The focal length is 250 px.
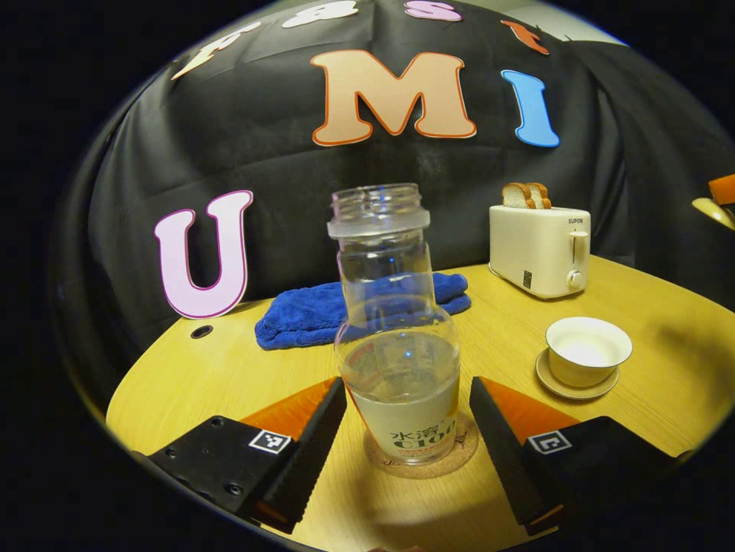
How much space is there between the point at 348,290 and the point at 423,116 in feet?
1.625

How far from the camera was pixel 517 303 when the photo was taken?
0.330 m

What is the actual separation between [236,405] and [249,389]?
0.030 meters

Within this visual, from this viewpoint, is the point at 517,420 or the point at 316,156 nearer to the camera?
the point at 517,420

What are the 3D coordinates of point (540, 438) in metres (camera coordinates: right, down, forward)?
(0.060, 0.069, 0.053)

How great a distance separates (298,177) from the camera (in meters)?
0.437

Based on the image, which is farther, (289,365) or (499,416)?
(289,365)

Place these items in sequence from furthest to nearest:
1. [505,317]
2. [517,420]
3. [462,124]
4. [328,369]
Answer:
[462,124]
[505,317]
[328,369]
[517,420]

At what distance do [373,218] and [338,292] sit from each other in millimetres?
337

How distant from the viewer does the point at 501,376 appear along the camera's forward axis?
194 millimetres

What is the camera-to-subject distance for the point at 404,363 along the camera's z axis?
89 millimetres

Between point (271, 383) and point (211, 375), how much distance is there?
10.2 cm

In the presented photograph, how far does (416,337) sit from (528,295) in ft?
1.180

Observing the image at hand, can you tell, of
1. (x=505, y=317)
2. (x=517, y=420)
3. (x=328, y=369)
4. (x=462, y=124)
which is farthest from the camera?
(x=462, y=124)

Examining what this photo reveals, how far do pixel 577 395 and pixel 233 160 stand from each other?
676 mm

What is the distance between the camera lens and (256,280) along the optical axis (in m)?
0.509

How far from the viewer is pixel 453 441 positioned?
4.81 inches

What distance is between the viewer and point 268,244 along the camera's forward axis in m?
0.484

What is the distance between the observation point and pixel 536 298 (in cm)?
33.0

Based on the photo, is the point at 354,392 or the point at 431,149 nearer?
the point at 354,392

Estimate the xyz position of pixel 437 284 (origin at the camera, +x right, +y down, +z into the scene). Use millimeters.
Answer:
(98, 13, 334)

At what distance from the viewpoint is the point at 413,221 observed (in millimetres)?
77

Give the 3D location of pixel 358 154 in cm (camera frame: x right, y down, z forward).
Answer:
(-2.7, -26.8, 42.6)
